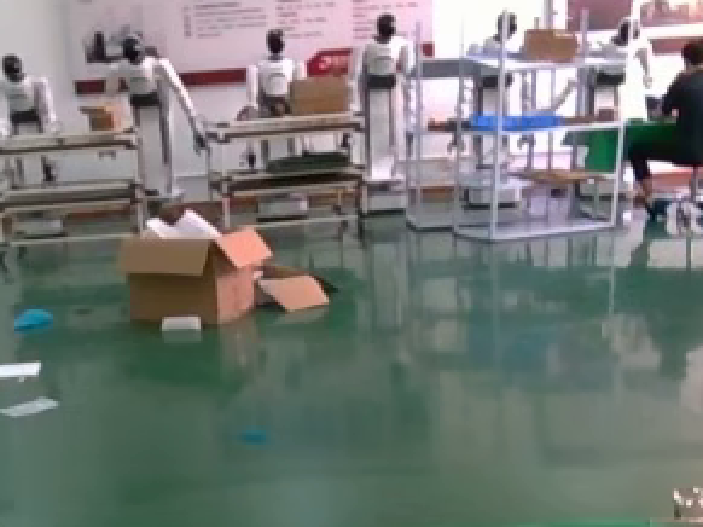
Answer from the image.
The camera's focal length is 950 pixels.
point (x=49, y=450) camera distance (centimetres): 295.5
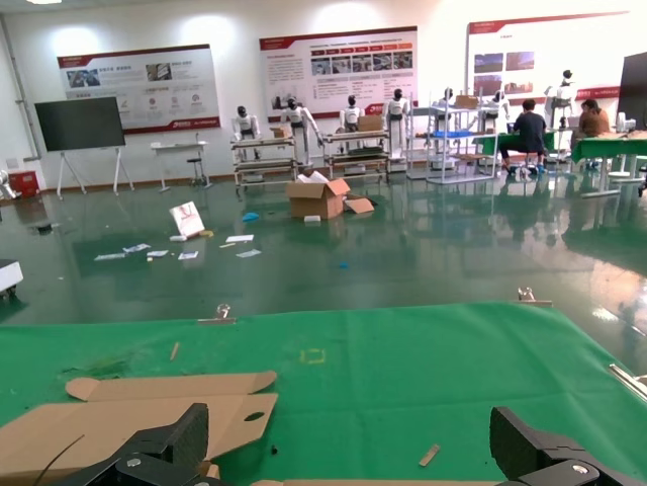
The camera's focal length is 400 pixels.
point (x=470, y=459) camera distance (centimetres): 41.8
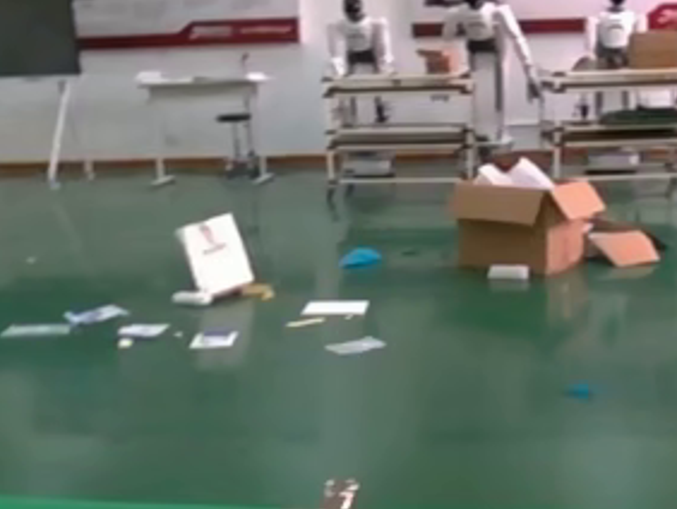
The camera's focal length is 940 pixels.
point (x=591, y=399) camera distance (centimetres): 291.2
